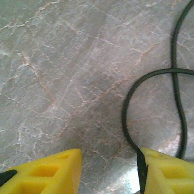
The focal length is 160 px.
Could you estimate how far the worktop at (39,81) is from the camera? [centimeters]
approximately 11.1 cm
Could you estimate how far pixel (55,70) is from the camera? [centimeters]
approximately 11.0 cm
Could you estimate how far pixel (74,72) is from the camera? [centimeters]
approximately 11.0 cm
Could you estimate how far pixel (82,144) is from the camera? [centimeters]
approximately 11.2 cm
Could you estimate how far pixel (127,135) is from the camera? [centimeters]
approximately 11.0 cm
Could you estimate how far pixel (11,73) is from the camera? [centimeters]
approximately 11.1 cm
